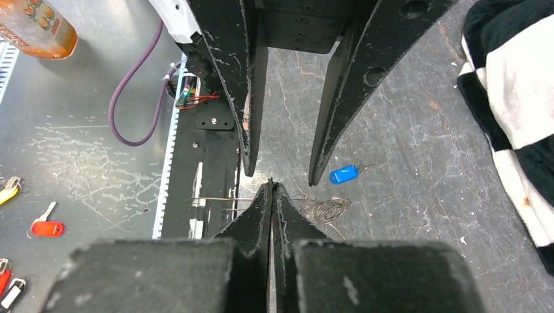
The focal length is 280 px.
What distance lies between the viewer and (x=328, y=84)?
0.15m

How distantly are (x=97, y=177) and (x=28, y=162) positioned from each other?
134mm

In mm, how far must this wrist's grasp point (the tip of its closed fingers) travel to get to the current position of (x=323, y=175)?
326

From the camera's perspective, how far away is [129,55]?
548 millimetres

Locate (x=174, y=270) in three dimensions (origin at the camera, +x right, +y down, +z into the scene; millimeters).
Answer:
(-11, 12, 31)

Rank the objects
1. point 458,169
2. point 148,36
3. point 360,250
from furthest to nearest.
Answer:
point 148,36 → point 458,169 → point 360,250

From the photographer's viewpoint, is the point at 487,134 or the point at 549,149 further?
the point at 487,134

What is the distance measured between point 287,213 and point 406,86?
490mm

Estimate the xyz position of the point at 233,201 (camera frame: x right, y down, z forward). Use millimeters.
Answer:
(-68, 72, 458)

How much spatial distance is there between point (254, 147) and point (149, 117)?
0.42 meters

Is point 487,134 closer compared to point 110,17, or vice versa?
point 487,134

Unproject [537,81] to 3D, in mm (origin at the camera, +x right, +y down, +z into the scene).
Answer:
(360, -105, 385)

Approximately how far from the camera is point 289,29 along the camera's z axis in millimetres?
139

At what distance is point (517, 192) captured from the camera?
1.414 feet

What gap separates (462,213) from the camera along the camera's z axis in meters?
0.44

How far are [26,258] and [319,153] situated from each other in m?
0.53

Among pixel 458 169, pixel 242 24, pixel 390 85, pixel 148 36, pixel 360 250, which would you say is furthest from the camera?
pixel 148 36

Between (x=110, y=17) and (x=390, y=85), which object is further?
(x=110, y=17)

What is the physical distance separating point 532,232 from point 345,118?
0.46 m

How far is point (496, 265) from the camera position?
1.356 feet

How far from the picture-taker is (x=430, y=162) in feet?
1.52

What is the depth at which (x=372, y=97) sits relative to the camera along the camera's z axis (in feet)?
1.64

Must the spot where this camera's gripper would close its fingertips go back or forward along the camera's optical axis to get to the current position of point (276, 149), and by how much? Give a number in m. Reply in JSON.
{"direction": "forward", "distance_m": 0.332}

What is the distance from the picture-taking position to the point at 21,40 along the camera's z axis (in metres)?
0.49

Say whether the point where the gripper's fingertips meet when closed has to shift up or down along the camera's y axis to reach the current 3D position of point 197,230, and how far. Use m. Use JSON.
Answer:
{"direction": "down", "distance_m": 0.099}

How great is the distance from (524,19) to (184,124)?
56.1 centimetres

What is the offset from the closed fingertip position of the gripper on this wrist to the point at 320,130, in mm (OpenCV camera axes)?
(26, -31, 2)
